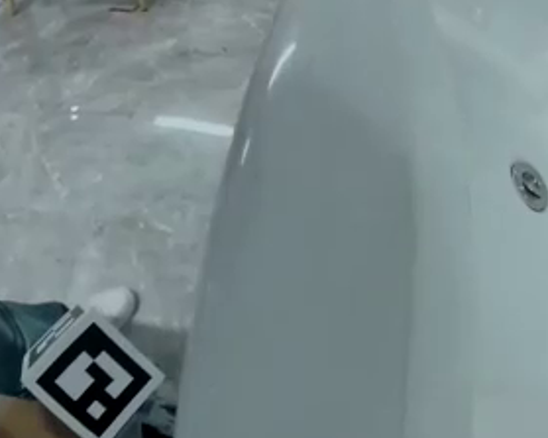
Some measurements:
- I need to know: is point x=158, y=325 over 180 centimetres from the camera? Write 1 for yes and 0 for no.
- 0
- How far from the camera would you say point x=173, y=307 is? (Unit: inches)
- 30.7 inches
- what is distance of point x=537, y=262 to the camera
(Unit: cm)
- 23.2 centimetres
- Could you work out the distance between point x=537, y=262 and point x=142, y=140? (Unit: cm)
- 108.1 centimetres
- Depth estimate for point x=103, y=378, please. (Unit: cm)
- 15.0 centimetres
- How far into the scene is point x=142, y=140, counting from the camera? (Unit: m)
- 1.000 metres
